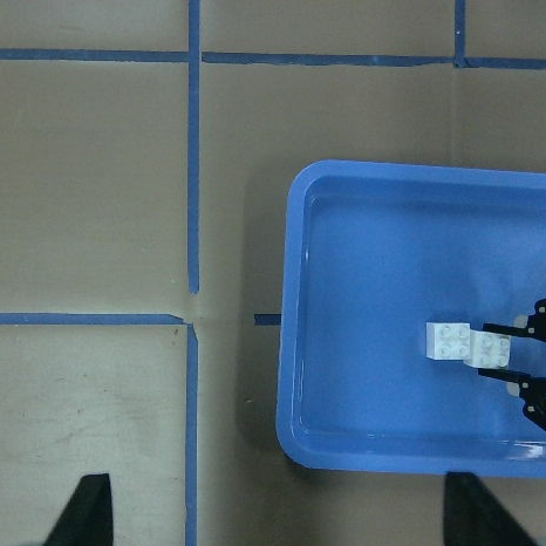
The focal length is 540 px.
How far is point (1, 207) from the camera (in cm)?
49.0
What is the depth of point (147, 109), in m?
0.495
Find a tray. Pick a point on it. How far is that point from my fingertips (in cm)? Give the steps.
Where the fingertips would meet: at (280, 478), depth ≈ 16.0 cm
Tray: at (329, 350), depth ≈ 49.7 cm
Forward = object depth − fingertip depth = 49.7 − 16.0 = 33.7 cm
Right of the fingertips ≈ 7.1 cm
Down from the fingertips ≈ 0.4 cm
Straight-line distance = √(forward² + right² + down²) = √(33.7² + 7.1² + 0.4²) = 34.4 cm
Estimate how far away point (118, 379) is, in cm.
49.1
